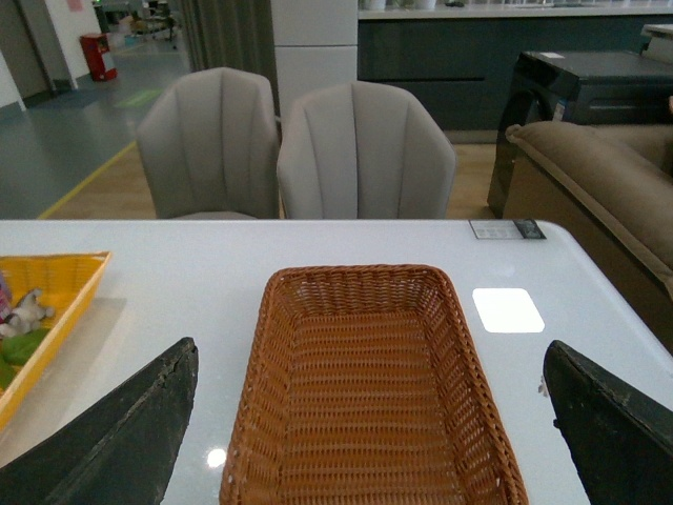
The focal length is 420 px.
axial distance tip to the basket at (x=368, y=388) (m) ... 0.267
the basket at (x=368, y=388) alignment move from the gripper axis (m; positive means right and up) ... [0.028, -0.304]
